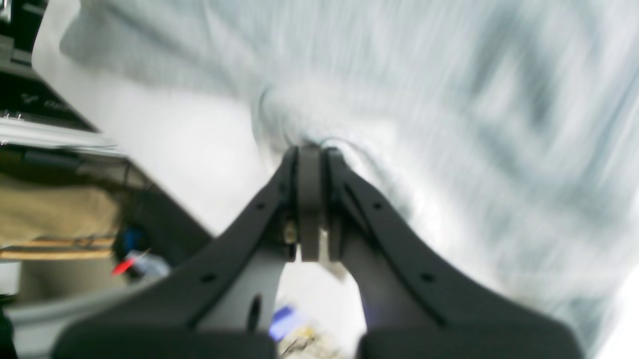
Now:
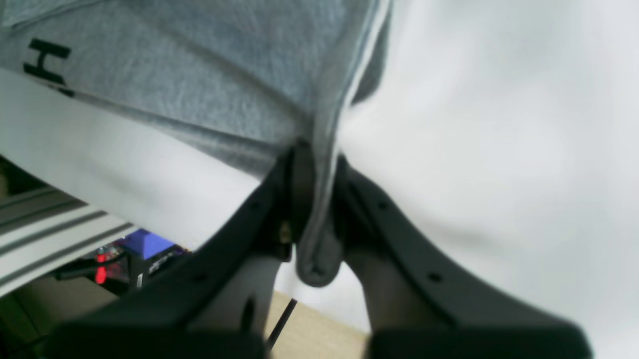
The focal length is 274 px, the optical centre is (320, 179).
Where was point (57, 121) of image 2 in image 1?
hidden
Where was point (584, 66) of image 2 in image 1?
out of view
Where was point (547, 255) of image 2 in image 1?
out of view
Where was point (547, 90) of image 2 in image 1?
out of view
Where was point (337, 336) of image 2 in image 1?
out of view
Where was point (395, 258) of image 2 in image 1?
on the gripper
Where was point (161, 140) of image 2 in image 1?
hidden
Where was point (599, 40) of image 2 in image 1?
out of view
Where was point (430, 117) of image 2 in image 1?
out of view
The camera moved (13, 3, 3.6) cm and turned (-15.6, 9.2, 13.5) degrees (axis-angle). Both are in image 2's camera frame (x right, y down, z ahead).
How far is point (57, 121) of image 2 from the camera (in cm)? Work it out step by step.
In image 1: hidden, so can't triangulate
Estimated depth ≈ 17.7 cm
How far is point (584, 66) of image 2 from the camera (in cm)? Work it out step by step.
In image 1: out of view, so can't triangulate
Estimated depth ≈ 10.0 cm
